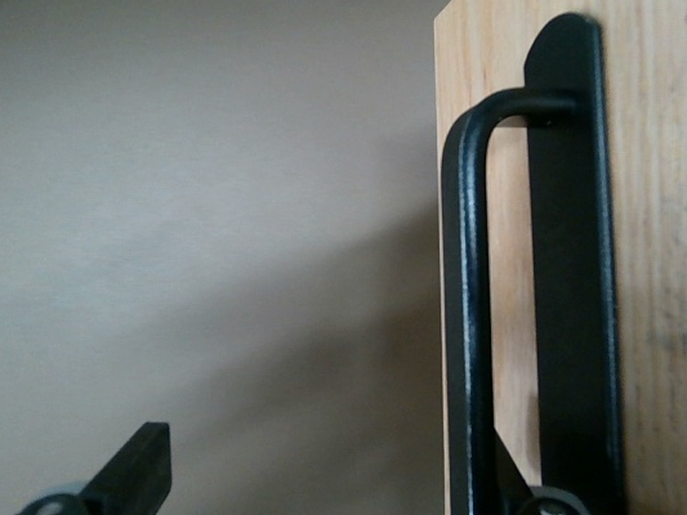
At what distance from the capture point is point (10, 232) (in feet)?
1.08

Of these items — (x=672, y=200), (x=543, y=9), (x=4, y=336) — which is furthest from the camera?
(x=4, y=336)

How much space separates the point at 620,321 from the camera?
0.376 ft

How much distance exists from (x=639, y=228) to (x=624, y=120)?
0.03m

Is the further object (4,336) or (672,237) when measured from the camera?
(4,336)

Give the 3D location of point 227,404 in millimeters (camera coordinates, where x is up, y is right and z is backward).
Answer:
(-105, -83, -360)

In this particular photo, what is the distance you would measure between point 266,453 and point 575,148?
317 millimetres

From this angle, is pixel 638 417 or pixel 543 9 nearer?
pixel 638 417

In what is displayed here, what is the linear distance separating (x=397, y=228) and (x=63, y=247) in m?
0.23

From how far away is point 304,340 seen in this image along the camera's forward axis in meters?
0.37

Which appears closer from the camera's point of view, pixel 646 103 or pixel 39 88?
pixel 646 103

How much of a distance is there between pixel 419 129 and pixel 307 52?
0.10 m

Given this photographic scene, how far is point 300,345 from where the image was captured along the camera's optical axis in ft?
1.21

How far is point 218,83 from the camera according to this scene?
35.3cm

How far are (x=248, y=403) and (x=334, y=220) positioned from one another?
0.482ft

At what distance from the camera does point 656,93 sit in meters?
0.10

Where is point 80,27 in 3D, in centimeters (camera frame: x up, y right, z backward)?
(15.5, -17.7, -33.3)

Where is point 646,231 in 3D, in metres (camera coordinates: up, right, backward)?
(0.006, 0.066, -0.108)

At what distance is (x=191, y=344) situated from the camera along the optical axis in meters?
0.35

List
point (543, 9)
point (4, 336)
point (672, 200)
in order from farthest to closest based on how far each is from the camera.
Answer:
point (4, 336) → point (543, 9) → point (672, 200)

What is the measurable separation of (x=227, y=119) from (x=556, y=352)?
29.1 centimetres

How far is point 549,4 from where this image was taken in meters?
0.14

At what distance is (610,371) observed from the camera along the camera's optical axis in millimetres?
115
